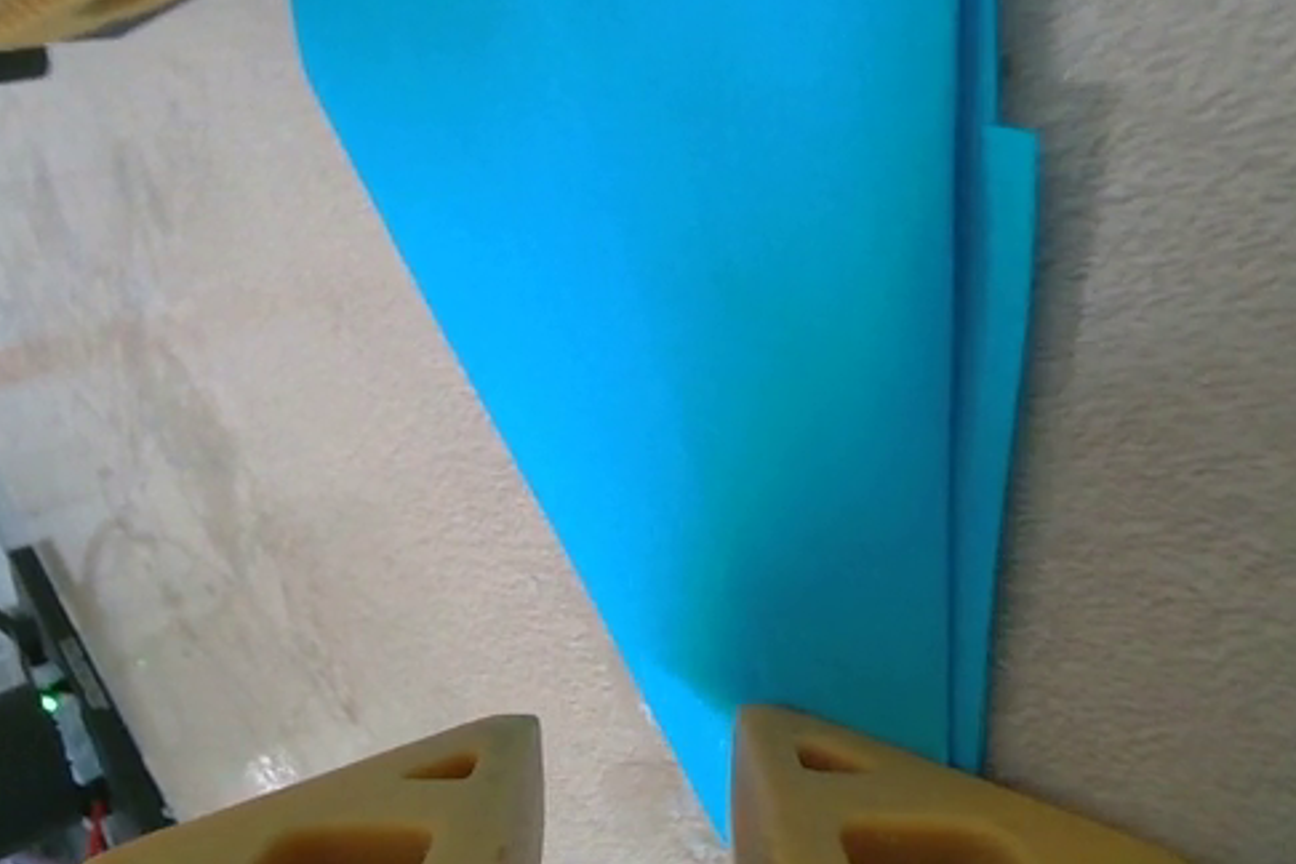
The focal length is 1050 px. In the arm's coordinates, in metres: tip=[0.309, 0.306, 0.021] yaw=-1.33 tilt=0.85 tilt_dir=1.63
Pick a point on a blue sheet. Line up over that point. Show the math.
Blue sheet: pixel (644, 57)
Spot straight below the gripper: (717, 711)
Error right in the picture ≈ -0.006 m
Error up in the picture ≈ 0.059 m
Picture right, in the arm's axes = (cos(yaw), sin(yaw)) = (cos(-1.33), sin(-1.33)) = (0.238, -0.971)
Picture up, in the arm's axes = (-sin(yaw), cos(yaw)) = (0.971, 0.238)
Move = error right × picture right + error up × picture up = -0.006 × (0.238, -0.971) + 0.059 × (0.971, 0.238) = (0.056, 0.020) m
Target = tip + move = (0.309, 0.306) + (0.056, 0.020) = (0.365, 0.326) m
Length of the move = √(0.056² + 0.020²) = 0.059 m
Lined up before moving (within 0.02 m)? 0.059 ≥ 0.02, so no
